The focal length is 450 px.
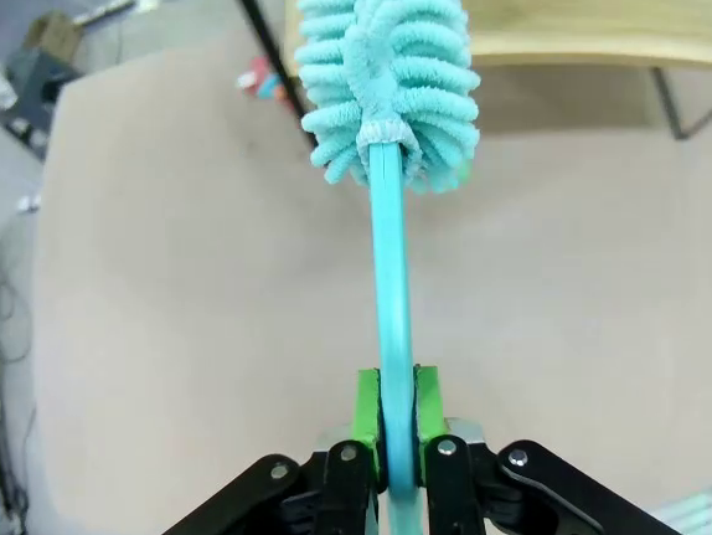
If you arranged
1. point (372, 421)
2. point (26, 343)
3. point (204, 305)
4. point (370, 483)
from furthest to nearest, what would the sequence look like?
point (26, 343) > point (204, 305) > point (372, 421) > point (370, 483)

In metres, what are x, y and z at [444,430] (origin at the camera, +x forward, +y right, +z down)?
(0.113, 0.023, 0.043)

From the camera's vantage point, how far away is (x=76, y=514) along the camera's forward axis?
42.3 cm

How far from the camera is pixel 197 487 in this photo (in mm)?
412

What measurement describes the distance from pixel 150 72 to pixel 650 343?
0.661 m

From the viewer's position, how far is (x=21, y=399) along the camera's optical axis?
54.87 inches

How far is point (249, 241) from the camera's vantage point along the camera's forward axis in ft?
1.464

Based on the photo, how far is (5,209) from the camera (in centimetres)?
156.6

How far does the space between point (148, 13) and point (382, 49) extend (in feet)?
6.968

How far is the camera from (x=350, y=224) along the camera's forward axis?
43.5cm

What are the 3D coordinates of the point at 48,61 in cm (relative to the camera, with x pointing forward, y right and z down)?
(130.0, -117.4, -77.9)

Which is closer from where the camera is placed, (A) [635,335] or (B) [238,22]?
(A) [635,335]

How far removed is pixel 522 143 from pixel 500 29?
171 mm

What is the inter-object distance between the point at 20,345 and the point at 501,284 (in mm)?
1829

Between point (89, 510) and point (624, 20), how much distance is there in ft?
2.406

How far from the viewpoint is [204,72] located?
19.32 inches

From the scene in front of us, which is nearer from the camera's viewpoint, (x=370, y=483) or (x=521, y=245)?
(x=370, y=483)

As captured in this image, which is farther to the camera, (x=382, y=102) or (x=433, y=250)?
(x=433, y=250)

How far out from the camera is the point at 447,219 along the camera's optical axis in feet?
1.390

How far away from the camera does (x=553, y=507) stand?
8.3 cm

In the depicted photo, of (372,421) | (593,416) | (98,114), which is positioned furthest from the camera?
(98,114)

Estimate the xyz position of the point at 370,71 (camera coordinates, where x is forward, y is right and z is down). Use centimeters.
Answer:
(12.6, 0.4, -5.9)

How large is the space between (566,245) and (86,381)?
1.780 feet
